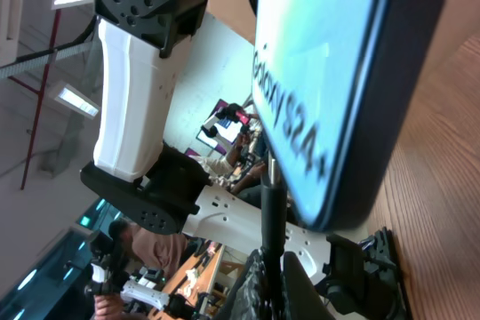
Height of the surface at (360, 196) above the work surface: 0.38 metres
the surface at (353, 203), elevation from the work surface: 0.38 metres
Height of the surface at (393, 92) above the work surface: 0.39 metres
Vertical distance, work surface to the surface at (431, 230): 0.00 metres
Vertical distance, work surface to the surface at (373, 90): 0.39 metres
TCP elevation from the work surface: 0.36 metres
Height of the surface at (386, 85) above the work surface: 0.39 metres
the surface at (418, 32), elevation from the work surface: 0.39 metres
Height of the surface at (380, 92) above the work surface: 0.39 metres
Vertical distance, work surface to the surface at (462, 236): 0.00 metres
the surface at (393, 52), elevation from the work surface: 0.39 metres
